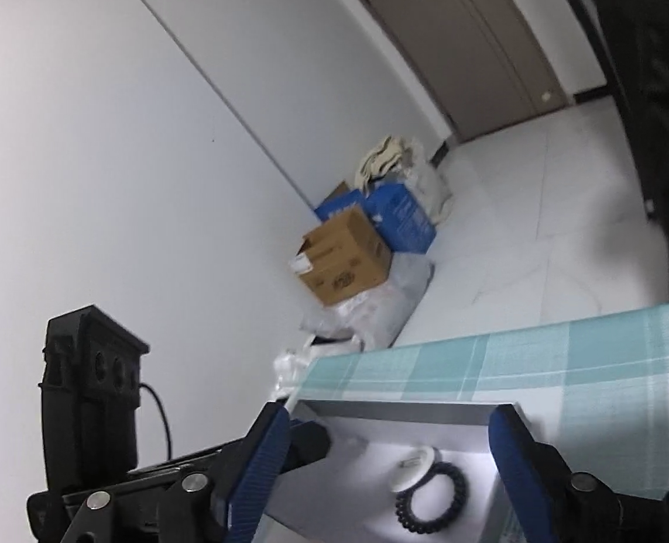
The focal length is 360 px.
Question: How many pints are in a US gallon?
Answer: Eight pints

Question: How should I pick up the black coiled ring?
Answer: Grip it gently by its edge and lift it straight up, clear of the box's sides.

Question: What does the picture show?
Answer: A gripper is over an open box holding a black coiled ring and a white round object, on a teal and white checked cloth, with boxes and bags along the wall behind.

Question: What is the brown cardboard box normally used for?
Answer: Storing or shipping things

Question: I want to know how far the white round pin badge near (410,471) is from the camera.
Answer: The depth is 21.1 cm.

